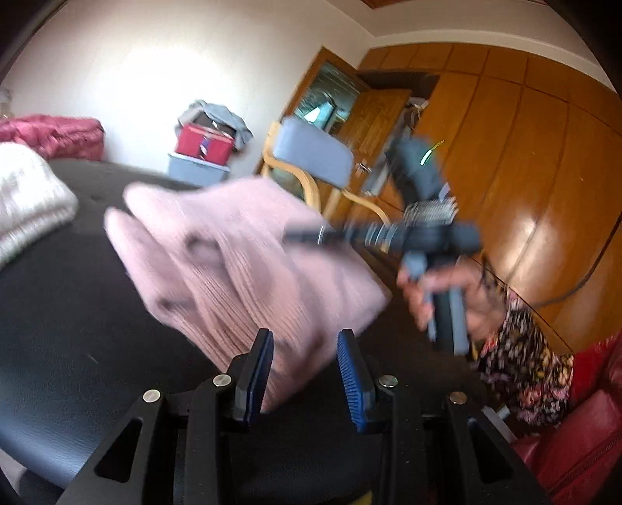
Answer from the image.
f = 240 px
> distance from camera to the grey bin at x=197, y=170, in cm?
184.1 cm
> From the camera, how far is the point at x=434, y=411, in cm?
6.3 cm
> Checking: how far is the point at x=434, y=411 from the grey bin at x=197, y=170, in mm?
2258 mm
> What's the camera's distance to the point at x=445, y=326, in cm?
18.5 cm
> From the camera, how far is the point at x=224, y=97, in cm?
183.5 cm
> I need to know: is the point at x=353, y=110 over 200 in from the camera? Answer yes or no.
No
